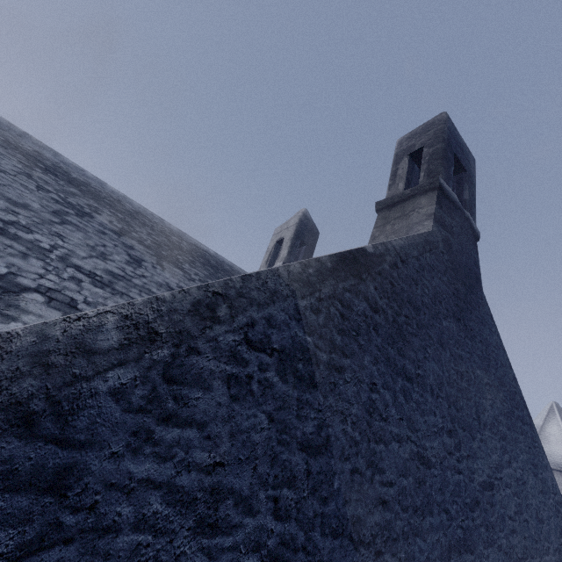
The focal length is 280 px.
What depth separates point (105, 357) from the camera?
4.50ft

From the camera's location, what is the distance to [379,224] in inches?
232

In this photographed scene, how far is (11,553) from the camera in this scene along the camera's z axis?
1081 mm

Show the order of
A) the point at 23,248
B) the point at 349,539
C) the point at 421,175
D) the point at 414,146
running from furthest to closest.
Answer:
the point at 414,146, the point at 421,175, the point at 23,248, the point at 349,539

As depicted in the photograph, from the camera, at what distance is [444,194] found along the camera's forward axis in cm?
527

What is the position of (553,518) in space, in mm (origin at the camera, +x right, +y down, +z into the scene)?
(4889, 4260, 5039)

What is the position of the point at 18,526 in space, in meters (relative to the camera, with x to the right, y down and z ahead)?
(-1.03, 0.96, 1.10)

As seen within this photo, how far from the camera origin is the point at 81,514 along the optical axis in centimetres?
123

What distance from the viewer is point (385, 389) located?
2.90 metres

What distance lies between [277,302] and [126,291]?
349cm

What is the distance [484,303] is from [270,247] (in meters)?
7.84

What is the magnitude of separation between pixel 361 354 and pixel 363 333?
0.21 metres

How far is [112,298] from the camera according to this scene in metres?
4.25

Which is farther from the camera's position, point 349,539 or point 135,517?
point 349,539

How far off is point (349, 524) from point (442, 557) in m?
1.87

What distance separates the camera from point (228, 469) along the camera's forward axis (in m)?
1.69

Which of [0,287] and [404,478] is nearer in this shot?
[404,478]

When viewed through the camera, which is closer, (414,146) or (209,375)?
(209,375)

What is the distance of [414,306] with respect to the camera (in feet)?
11.8

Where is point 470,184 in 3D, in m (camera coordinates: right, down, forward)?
(4.34, -2.20, 6.44)

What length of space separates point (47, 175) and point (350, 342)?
7174 mm

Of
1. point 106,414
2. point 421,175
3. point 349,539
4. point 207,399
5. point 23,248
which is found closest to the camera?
point 106,414

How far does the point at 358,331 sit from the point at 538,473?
5431mm
